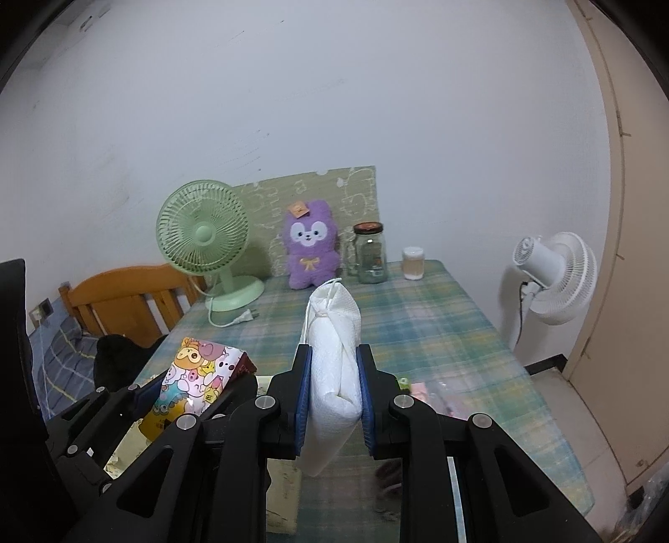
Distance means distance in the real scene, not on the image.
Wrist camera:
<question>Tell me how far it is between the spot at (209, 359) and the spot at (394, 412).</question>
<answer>106 mm.</answer>
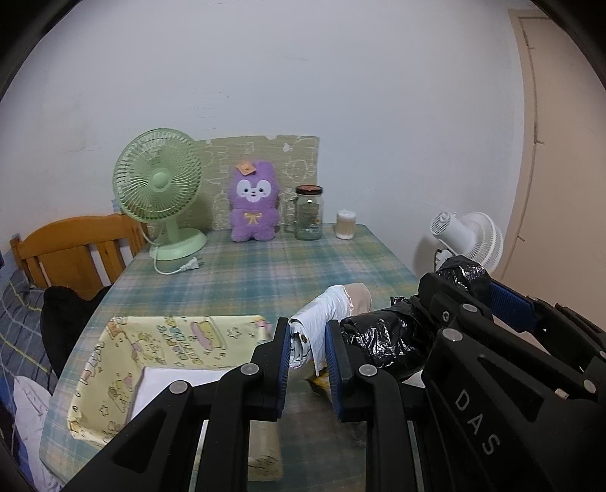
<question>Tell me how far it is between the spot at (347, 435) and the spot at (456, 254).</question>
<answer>718 mm.</answer>
